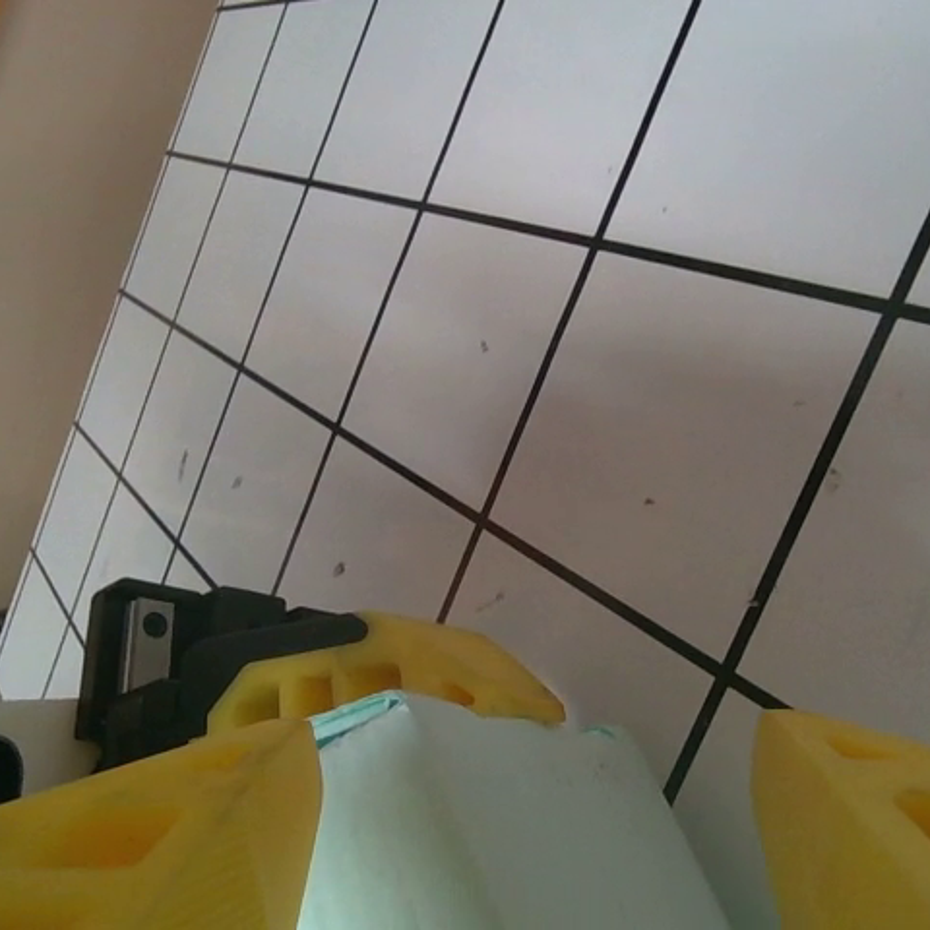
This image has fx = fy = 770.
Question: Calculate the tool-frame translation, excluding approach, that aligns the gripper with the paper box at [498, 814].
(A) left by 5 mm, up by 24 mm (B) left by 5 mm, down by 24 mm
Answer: B

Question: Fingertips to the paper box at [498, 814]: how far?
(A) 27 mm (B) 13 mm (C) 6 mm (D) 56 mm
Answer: A

